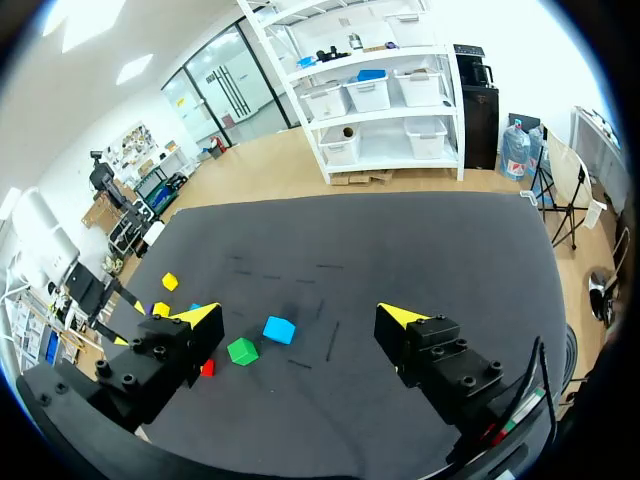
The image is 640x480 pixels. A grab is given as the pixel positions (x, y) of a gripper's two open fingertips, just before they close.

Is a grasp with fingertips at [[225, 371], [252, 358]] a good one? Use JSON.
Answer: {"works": false, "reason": "finger_hits_object"}

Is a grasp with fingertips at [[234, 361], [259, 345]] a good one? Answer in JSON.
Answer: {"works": true}

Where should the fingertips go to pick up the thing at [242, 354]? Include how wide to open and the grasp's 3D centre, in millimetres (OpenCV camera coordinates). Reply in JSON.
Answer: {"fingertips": [[240, 336], [254, 372]], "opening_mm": 69, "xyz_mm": [-89, 183, 272]}

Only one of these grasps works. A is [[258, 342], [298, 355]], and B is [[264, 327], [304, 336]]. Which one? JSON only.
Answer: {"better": "B", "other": "slips"}

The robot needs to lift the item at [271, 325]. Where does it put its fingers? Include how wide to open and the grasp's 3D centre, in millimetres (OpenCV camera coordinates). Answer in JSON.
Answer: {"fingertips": [[278, 349], [286, 317]], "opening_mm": 51, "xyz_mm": [-34, 145, 279]}

